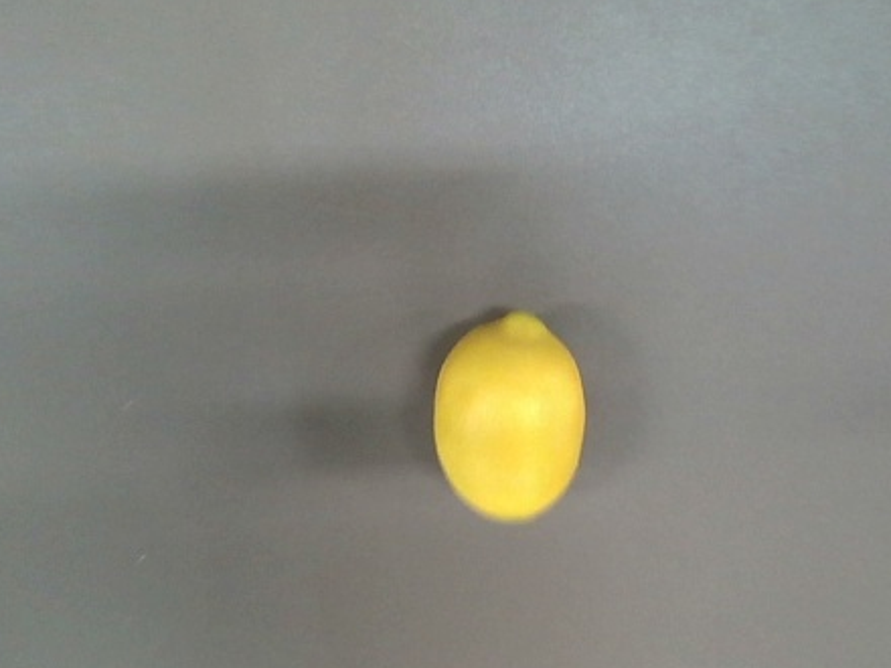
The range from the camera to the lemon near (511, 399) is 30.9 centimetres.
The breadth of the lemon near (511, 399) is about 6.2 centimetres.
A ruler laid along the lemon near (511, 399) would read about 8.8 centimetres.
